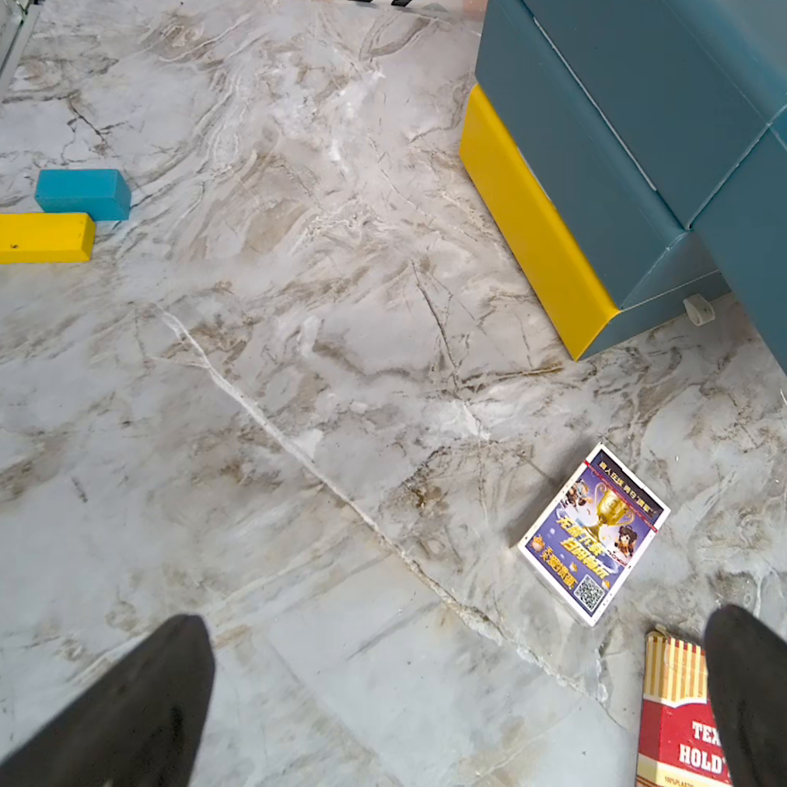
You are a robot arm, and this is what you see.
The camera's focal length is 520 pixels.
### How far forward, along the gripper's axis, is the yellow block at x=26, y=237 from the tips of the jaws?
27.7 centimetres

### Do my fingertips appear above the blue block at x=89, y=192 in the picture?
no

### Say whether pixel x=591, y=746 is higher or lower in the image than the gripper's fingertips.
lower

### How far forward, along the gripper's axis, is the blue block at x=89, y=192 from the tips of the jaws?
29.9 centimetres

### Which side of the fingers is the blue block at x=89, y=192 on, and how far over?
left: 25.3 centimetres

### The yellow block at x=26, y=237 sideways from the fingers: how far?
left: 28.8 centimetres

